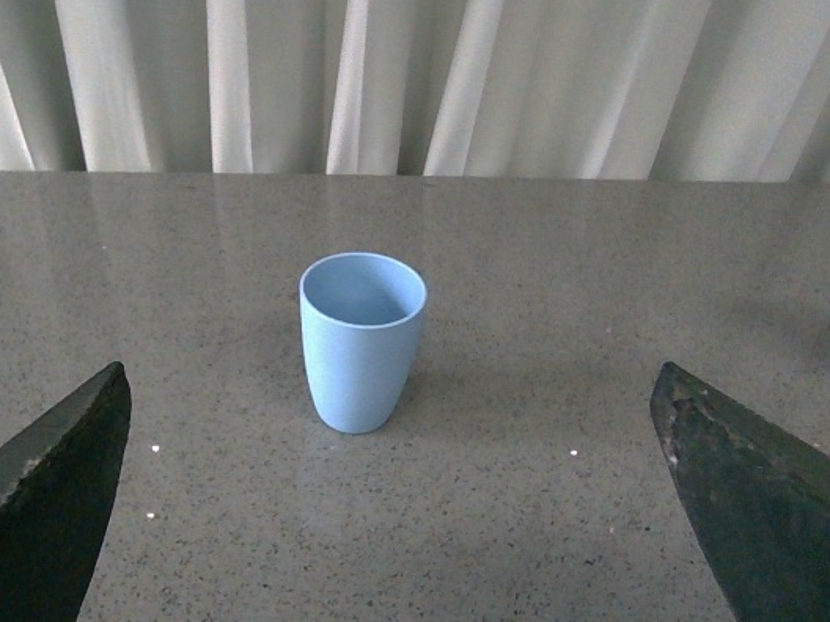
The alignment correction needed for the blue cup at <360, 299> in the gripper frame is 1.5 centimeters to the right and 17.1 centimeters down.
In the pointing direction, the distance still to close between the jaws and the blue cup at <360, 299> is 27.7 centimeters.
